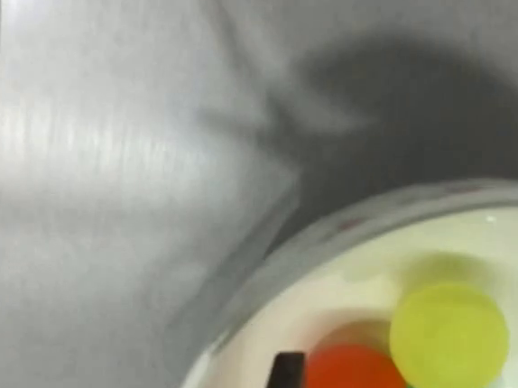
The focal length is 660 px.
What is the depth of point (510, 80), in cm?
21.5
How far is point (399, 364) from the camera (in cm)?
22.1
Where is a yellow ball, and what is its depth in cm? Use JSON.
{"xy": [449, 329], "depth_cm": 21.7}
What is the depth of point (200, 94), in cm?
19.9
